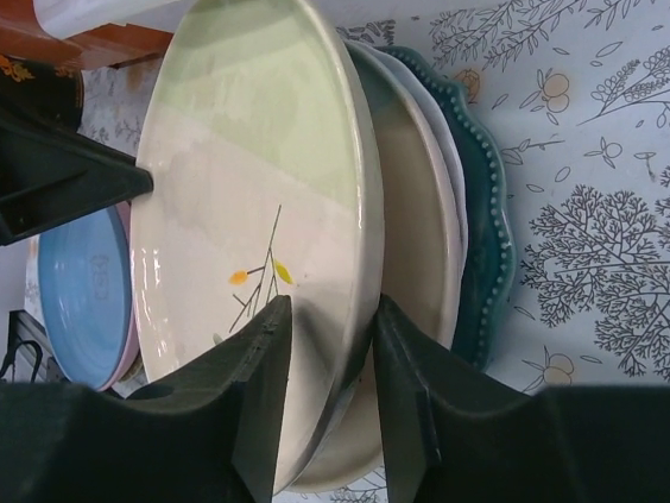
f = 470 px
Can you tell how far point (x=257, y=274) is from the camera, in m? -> approximately 0.189 meters
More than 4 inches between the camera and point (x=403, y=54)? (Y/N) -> Y
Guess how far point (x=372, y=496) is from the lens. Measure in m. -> approximately 0.256 meters
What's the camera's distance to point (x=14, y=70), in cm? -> approximately 53.1 centimeters
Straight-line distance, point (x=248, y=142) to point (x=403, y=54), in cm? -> approximately 8.6 centimeters
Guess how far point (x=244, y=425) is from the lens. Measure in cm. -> approximately 7.3 centimeters
